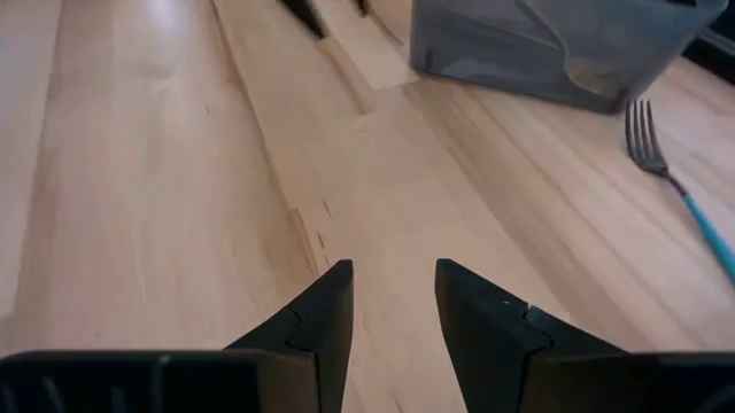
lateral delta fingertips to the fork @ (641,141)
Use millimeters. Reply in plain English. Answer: I need to move sideways to line up with the fork @ (641,141), and the move is 186 millimeters right.
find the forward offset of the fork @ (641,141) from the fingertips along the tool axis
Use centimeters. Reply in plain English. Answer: In the pointing direction, the distance still to close between the jaws and the fork @ (641,141) is 16.8 centimeters.
